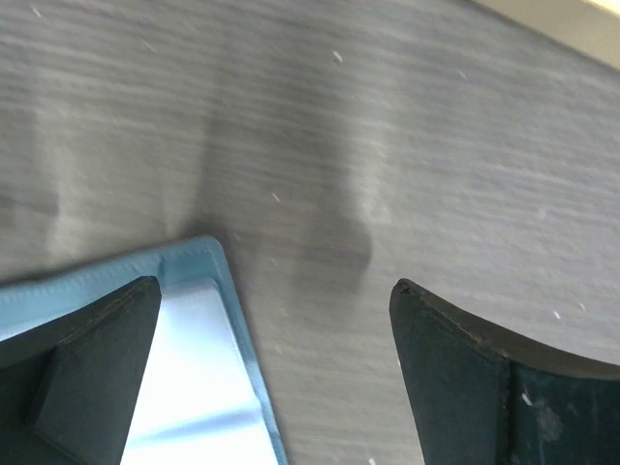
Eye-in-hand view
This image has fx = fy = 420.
Query: The surface at (60,69) vs the surface at (387,231): is the first one nearer the camera? Reply YES or NO.
Result: YES
Query: How far into the scene is the surface at (529,253), counting from the camera? Measure in cm.
Result: Approximately 18.0 cm.
Query: I want to know how far the surface at (356,353) is from the camera. Measure in cm.
Result: Its depth is about 18.6 cm.
Query: Camera-to-surface at (520,126) range? Measure in cm.
Result: Roughly 16.0 cm.
Query: does the surface at (615,280) sit further than 30 cm away from the lens
Reply YES or NO.
Result: NO
Query: Please tell me the depth of the surface at (217,370) as seen from the camera. Measure in cm.
Result: About 17.1 cm.
